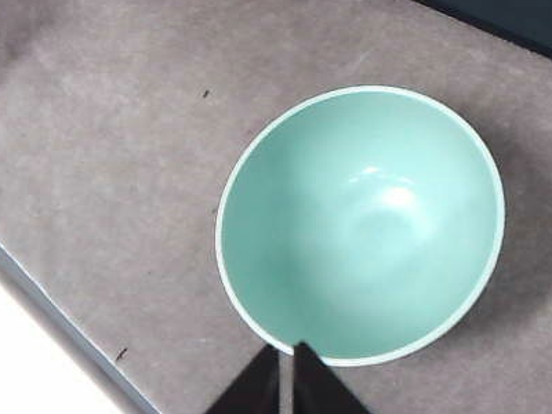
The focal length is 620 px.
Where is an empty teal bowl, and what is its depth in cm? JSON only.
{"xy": [363, 222], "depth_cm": 30.3}
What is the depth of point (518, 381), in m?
0.260
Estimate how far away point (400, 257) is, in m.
0.291
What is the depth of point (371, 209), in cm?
30.3
